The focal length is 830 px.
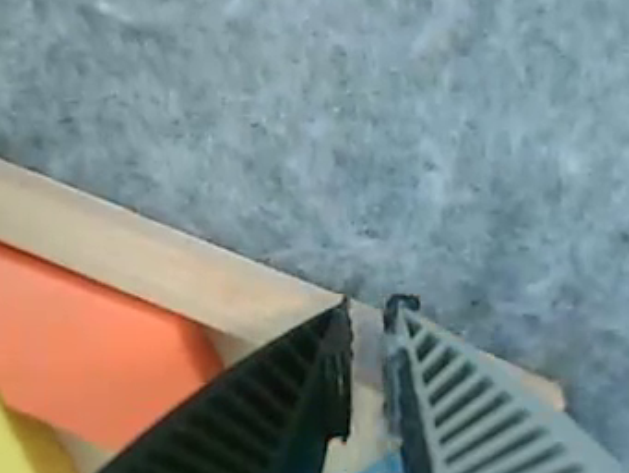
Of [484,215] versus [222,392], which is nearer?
[222,392]

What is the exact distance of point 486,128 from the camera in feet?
0.41

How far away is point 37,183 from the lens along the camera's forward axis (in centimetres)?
14.3

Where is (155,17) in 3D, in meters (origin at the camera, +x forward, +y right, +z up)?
(0.135, -0.025, 0.035)

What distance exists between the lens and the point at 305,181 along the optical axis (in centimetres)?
13.5

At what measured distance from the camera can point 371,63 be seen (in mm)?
128

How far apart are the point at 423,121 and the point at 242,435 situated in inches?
2.18

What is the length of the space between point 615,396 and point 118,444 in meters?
0.08

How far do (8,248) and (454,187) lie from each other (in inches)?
2.96

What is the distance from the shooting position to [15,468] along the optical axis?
0.15 m

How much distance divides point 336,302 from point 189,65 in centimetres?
4.5

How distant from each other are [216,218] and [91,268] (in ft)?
0.07

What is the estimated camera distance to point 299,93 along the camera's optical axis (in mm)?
132

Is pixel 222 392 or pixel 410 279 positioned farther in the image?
pixel 410 279

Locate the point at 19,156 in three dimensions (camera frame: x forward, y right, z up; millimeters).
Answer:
(147, -51, 14)

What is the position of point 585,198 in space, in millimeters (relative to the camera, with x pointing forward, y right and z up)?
(125, 41, 6)

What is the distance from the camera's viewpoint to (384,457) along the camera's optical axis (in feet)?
0.45

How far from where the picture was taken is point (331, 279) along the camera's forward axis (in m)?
0.14

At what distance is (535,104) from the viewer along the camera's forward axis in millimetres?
123

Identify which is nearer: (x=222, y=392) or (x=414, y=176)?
(x=222, y=392)
